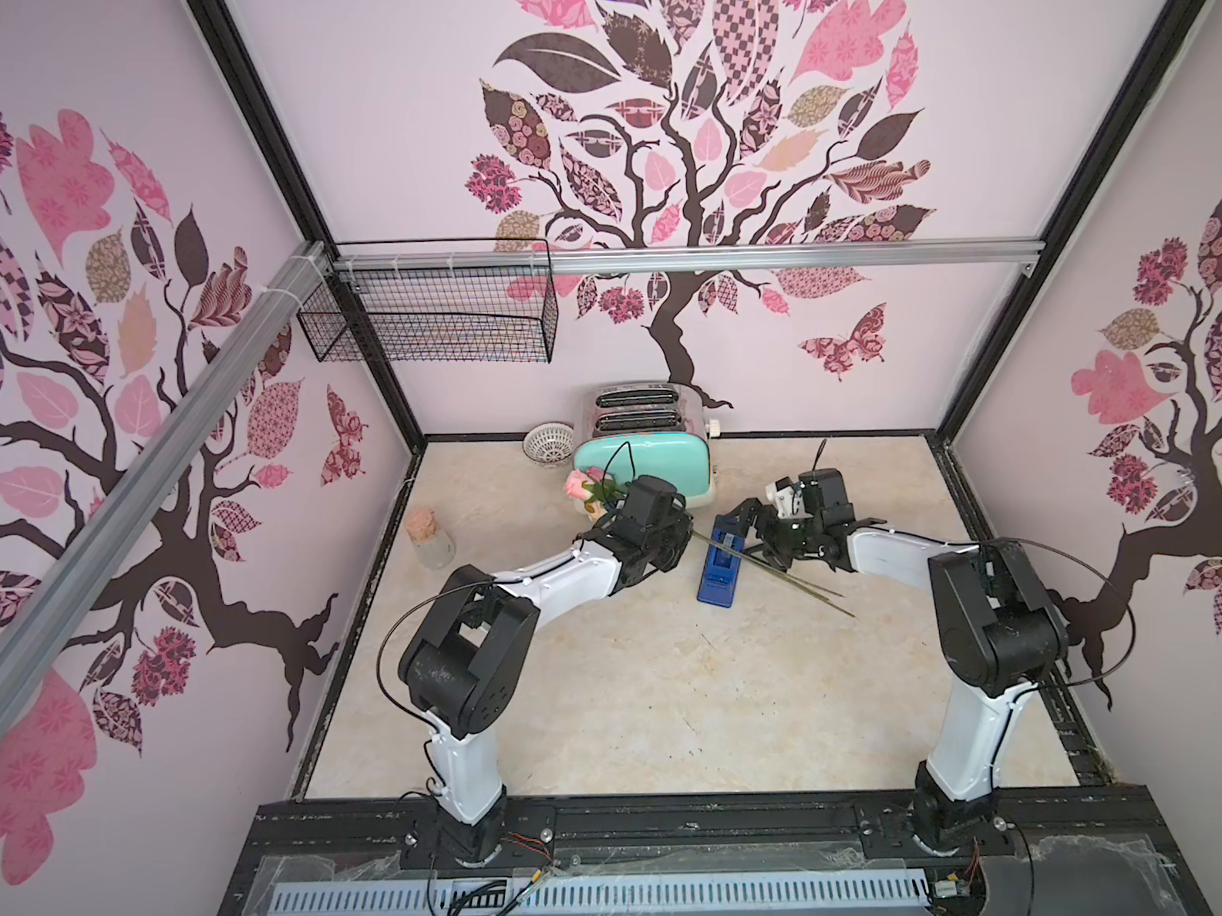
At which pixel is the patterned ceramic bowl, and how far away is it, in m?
(548, 442), 1.192 m
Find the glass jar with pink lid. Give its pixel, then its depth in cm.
(435, 546), 98.5 cm
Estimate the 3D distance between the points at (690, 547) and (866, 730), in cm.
41.7
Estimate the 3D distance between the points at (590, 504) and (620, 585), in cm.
27.0
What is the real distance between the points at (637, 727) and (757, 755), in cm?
18.1
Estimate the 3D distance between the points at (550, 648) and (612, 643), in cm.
10.2
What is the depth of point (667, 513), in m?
0.766
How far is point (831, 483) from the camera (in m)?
0.805
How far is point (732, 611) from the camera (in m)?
0.974
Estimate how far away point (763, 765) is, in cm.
81.6
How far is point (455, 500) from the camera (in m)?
1.129
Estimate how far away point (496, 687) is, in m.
0.502
